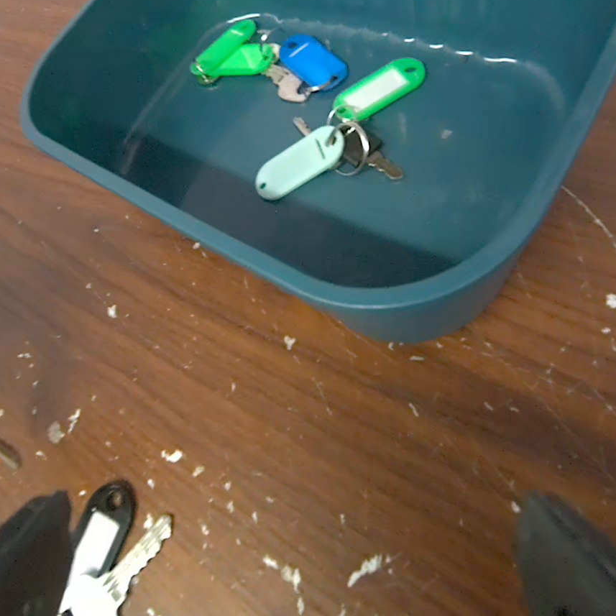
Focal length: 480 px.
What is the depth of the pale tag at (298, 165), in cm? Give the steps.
Actual span ≈ 5.0 cm
Edge pixels: (257, 193), (344, 136)
Apparent span = sqrt((344 - 257)^2 + (193 - 136)^2) = 104 px
Depth = focal length * actual span / apparent span = 480 * 5.0 / 104 = 23.1 cm
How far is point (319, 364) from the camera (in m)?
0.20
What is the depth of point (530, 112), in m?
0.22
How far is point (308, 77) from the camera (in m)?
0.27
